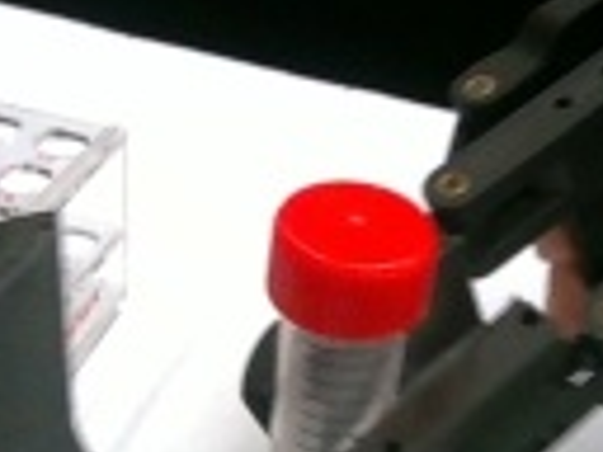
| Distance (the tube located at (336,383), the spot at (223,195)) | 31.0cm |
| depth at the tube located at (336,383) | 13.9cm |
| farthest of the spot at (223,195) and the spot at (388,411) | the spot at (223,195) |
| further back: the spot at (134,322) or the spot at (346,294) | the spot at (134,322) |
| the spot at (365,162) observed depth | 47.9cm |
